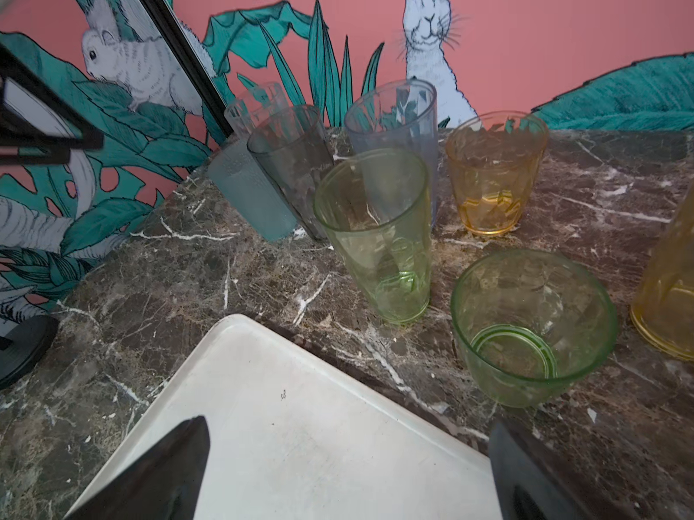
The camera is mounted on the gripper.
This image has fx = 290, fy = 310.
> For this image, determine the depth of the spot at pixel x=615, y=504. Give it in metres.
Looks like 0.177 metres.
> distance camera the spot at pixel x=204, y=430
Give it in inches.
The depth is 3.6 inches.
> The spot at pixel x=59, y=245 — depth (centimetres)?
About 54.1 centimetres.
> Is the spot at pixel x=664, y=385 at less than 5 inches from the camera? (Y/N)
N.
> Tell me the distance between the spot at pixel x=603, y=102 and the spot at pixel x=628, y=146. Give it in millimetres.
57 millimetres
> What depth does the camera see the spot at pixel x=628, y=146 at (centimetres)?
Roughly 33.4 centimetres.
